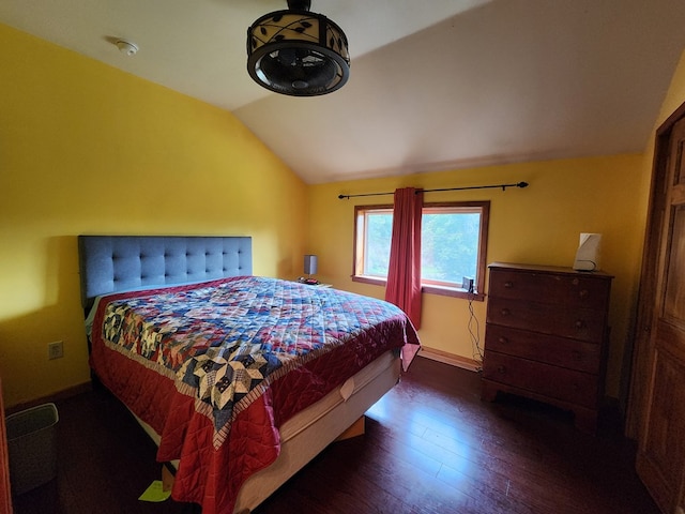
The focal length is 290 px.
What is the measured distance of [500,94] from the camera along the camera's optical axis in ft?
6.87

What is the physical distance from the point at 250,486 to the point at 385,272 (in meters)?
2.79

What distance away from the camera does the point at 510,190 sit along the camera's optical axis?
269 centimetres

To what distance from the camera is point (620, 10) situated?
57.7 inches

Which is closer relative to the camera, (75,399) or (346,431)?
(346,431)

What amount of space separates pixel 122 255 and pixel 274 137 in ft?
6.54

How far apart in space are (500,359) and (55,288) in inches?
135

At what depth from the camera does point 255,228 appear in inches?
140

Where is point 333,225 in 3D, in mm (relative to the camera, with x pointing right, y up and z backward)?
(-125, 435, -3965)

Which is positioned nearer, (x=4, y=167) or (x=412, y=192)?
(x=4, y=167)

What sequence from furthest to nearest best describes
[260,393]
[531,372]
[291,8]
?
1. [531,372]
2. [291,8]
3. [260,393]

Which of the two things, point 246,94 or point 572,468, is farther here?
point 246,94

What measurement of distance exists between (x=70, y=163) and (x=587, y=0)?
340 cm

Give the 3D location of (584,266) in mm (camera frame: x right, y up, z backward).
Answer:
(1767, -66, -2098)

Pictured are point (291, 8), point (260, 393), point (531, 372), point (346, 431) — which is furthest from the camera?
point (531, 372)

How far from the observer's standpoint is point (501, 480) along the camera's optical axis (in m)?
1.58

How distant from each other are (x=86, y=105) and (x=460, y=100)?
113 inches

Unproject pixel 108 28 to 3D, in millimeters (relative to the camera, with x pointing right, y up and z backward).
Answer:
(-1519, 1484, -1869)

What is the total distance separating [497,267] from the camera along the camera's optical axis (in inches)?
89.5

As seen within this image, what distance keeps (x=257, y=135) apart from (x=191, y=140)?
0.82 metres

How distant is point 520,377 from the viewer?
2.21 m

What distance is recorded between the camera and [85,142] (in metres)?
2.21

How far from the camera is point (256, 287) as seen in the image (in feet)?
8.80
